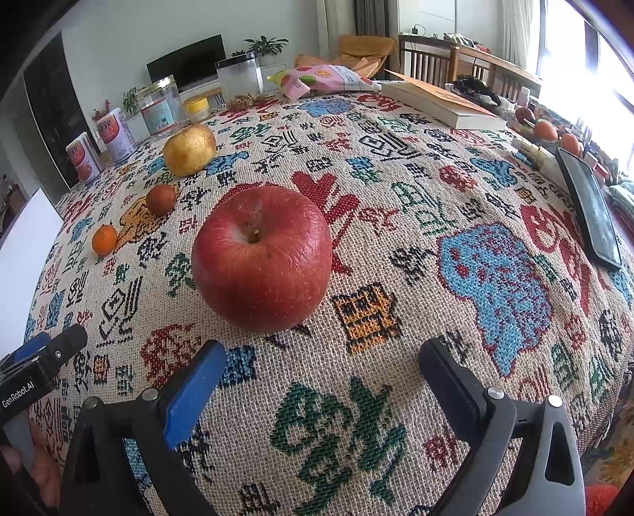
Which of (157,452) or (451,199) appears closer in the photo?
(157,452)

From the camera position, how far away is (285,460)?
8.6cm

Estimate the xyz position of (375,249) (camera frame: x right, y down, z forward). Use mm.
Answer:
(34, -15, 152)

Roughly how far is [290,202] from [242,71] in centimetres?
43.2

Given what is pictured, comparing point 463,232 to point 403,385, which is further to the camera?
point 463,232

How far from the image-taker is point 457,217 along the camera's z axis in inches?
6.44

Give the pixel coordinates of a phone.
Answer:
(591, 210)

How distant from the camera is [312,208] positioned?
104mm

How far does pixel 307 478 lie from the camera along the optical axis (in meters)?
0.081

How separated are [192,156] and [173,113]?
286 millimetres

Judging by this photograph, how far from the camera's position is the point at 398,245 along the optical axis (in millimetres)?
151

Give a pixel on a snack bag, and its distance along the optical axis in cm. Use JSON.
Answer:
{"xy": [320, 79], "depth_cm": 34.5}

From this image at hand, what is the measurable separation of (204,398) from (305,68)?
1.765 ft

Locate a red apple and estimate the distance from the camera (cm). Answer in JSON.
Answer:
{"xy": [262, 258], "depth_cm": 8.9}

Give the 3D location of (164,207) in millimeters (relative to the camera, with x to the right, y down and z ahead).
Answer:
(-148, -62, 190)

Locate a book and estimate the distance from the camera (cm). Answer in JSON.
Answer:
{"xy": [439, 102], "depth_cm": 27.1}

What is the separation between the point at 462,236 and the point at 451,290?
5.0 centimetres

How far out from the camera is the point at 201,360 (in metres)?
0.089

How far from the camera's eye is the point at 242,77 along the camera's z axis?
0.334 m

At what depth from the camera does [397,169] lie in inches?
7.88

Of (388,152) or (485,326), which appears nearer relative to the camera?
(485,326)
